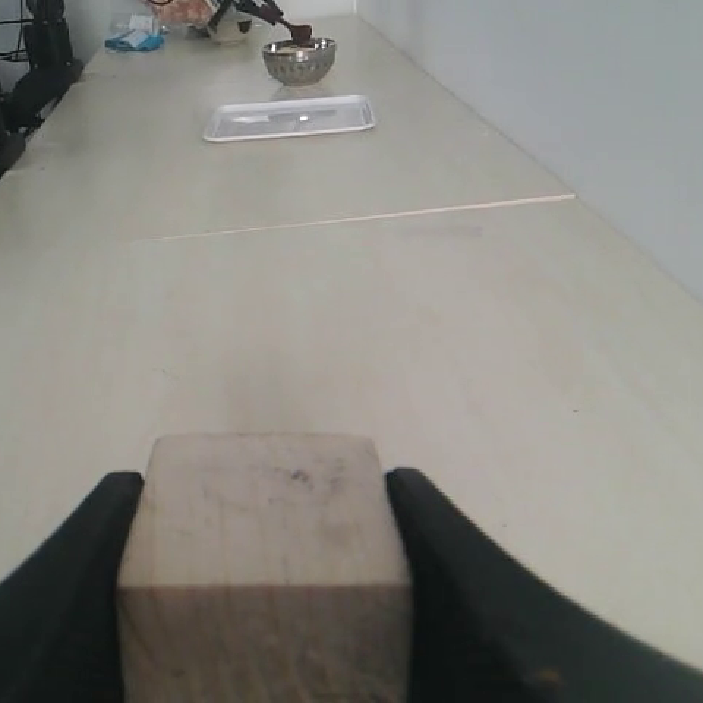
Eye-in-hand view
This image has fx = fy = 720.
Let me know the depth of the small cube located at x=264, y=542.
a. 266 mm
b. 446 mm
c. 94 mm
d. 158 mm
c.
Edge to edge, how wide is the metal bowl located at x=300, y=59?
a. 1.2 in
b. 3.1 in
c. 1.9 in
b.
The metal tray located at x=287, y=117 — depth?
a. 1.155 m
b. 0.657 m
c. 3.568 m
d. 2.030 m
a.
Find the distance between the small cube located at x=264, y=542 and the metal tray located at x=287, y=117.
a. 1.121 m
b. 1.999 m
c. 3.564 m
a.
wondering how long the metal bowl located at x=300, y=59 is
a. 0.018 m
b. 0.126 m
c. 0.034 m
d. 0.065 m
b.
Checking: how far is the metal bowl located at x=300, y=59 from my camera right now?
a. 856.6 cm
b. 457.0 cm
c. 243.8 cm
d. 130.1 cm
d.
